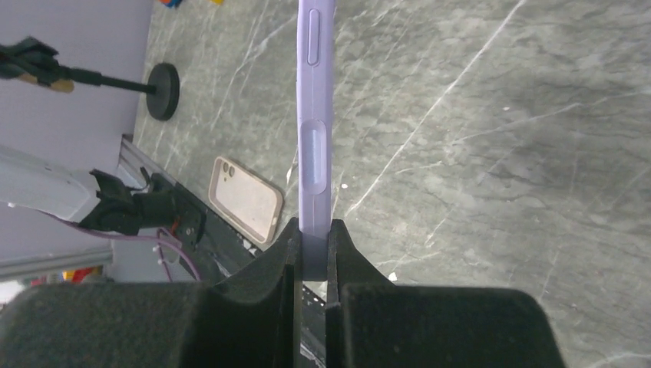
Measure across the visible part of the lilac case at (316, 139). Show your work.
Actual span ≈ 1.2 cm
Edges: (298, 139), (331, 140)
Span in pixels = √((331 − 298)² + (140 − 139)²) = 33 px
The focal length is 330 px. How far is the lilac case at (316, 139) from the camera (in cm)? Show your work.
Distance from the camera = focal length × actual span ÷ span in pixels = 330 × 1.2 ÷ 33 = 12.0 cm
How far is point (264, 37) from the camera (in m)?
0.45
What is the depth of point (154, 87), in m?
0.62
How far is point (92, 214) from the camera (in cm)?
46.5
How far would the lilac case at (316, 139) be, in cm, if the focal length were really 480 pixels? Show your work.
Distance from the camera = focal length × actual span ÷ span in pixels = 480 × 1.2 ÷ 33 = 17.5 cm
